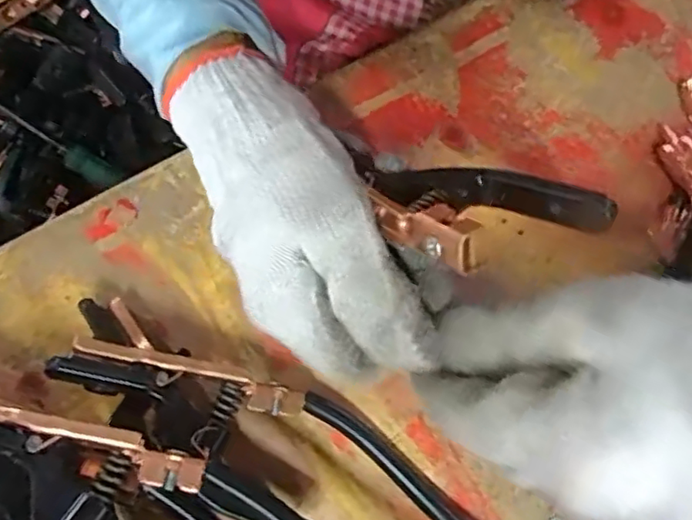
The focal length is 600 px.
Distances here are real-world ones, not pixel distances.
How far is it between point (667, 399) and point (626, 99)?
0.196 meters

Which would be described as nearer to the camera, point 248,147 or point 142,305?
point 248,147

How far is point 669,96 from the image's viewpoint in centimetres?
30.3

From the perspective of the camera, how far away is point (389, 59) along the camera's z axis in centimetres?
30.6

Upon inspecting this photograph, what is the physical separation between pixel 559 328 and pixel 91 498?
0.545 ft

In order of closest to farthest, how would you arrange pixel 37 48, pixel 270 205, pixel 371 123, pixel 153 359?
pixel 270 205 → pixel 153 359 → pixel 371 123 → pixel 37 48

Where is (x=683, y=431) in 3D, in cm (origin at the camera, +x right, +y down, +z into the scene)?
(8.7, 4.3, 15.7)

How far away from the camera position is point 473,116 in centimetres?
29.8

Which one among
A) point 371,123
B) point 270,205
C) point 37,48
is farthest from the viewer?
point 37,48

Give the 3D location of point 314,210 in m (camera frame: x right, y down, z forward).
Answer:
(-0.010, -0.017, 0.192)

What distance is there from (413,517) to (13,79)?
46.3 centimetres

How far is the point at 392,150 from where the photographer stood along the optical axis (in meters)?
0.295

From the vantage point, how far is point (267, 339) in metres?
0.283

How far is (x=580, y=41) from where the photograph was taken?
1.005 feet

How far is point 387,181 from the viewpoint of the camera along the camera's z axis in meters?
0.220

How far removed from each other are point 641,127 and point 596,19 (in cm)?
6.3

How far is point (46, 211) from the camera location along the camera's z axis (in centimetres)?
52.4

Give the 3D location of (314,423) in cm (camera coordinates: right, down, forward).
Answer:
(-1.4, 7.2, 27.7)

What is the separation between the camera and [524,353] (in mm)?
193

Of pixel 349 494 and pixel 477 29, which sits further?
pixel 477 29

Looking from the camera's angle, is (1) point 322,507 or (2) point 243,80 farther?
(1) point 322,507

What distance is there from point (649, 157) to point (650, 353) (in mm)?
167

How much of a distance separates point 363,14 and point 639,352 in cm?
28.8
